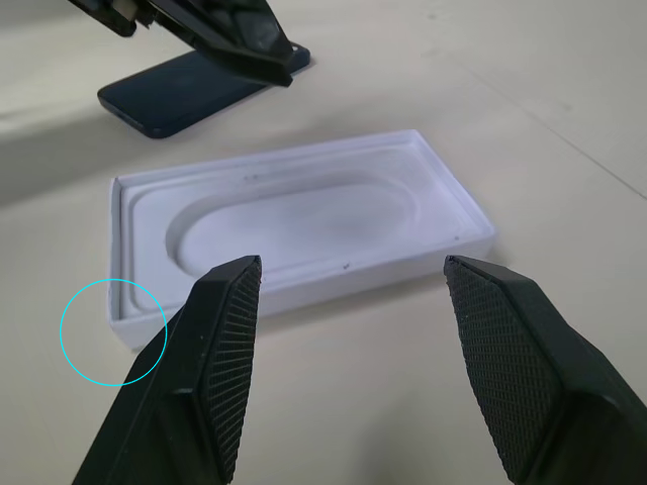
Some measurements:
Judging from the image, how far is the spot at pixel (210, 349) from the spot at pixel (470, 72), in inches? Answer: 13.1 inches
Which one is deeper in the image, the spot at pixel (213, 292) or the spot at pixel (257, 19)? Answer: the spot at pixel (257, 19)
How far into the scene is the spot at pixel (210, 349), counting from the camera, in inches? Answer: 2.5 inches
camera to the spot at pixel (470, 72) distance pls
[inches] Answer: 12.7 inches
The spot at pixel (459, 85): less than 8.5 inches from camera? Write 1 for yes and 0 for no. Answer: 0
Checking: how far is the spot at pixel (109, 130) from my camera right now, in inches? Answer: 10.8 inches
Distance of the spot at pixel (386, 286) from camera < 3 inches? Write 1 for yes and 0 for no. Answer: 0
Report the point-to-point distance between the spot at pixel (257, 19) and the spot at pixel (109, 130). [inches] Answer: 7.1 inches
